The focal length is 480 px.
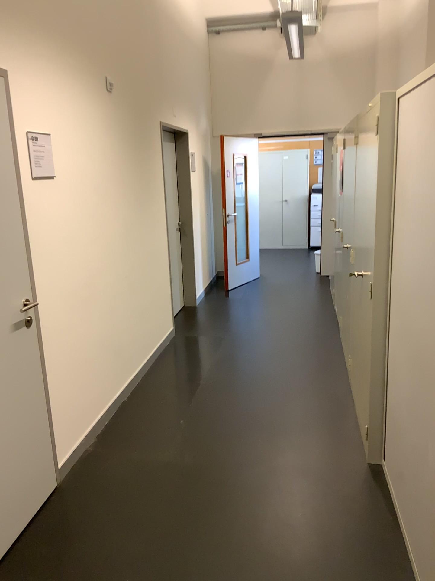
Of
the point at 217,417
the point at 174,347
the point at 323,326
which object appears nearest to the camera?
the point at 217,417

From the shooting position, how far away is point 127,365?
3.65 meters

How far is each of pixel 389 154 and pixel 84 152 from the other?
172cm

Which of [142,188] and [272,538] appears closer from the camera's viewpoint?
[272,538]

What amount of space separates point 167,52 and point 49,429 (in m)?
3.71

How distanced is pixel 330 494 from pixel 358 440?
1.73 feet

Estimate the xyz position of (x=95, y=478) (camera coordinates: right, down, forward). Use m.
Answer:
(-0.65, 1.04, 2.57)

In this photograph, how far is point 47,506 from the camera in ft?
7.84

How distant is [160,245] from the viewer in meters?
4.41

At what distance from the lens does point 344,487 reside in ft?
7.95

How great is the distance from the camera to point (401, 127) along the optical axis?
1976mm

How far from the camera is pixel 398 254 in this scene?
2154 millimetres

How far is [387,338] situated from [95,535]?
5.25 ft

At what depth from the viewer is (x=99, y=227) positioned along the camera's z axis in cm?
309

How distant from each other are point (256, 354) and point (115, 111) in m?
2.28

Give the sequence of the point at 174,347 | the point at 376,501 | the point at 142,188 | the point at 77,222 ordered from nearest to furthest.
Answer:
the point at 376,501 < the point at 77,222 < the point at 142,188 < the point at 174,347

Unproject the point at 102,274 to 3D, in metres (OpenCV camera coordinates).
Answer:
(-0.75, -0.06, 3.14)

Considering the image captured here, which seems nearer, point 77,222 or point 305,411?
point 77,222

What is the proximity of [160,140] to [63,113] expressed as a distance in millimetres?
1899

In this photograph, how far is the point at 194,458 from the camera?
2.71m

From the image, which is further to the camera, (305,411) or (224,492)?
(305,411)

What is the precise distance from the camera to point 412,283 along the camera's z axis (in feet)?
6.68

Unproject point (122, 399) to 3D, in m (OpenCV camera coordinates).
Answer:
(-0.68, 0.83, 3.47)
